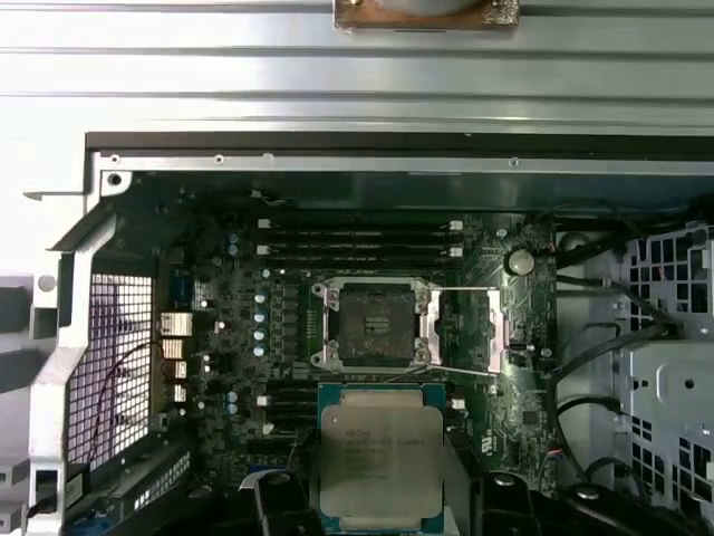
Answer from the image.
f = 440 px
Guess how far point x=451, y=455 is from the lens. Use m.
That's 0.140 m.
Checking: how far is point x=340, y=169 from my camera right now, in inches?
Estimated at 8.1 in.
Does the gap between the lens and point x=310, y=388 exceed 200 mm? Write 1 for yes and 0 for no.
1
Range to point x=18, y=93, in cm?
Depth: 38.5 cm.
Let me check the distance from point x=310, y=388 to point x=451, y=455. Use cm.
Roughly 21.9 cm.
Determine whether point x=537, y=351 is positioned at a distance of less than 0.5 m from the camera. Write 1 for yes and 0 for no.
1
